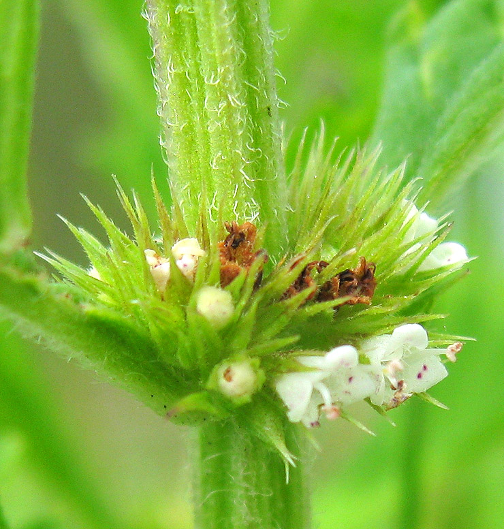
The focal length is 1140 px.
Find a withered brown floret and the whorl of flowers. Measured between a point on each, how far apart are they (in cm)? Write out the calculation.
Withered brown floret: pixel (337, 283), depth ≈ 4.4 cm
Whorl of flowers: pixel (281, 299), depth ≈ 4.4 cm
Difference across the image ≈ 0.2 cm
Depth difference = 4.4 − 4.4 = 0.0 cm
Distance = √(difference across the image² + depth difference²) = √(0.2² + 0.0²) = 0.2 cm
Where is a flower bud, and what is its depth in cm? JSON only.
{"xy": [238, 379], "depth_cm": 4.1}
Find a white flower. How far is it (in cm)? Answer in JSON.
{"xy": [325, 385], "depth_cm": 4.3}
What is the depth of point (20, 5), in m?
0.036
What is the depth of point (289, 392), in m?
0.042
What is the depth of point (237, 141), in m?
0.044
